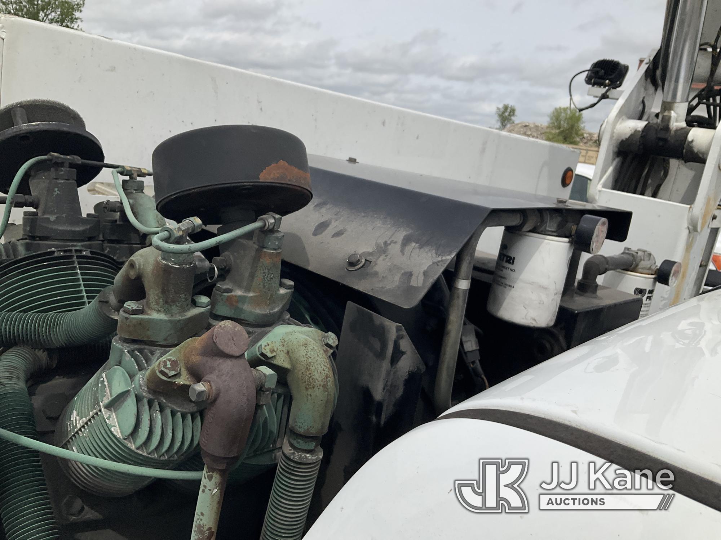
Between pixel (645,431) and the silver metal tube seen at (460,306), how far is it? Answer: Approximately 43.3 cm
Depth of the metal pipe fitting seen at (300,378) from the viewer? Answer: Approximately 95.9 cm
Which is farther out, the white hydraulic filter canister seen at (529,278) or the black air filter canister seen at (230,172)? Answer: The white hydraulic filter canister
How far would I have to move to get from the rusty metal fitting seen at (214,388) to the black air filter canister seen at (230,172) in a straight line? Answer: Approximately 29.4 cm
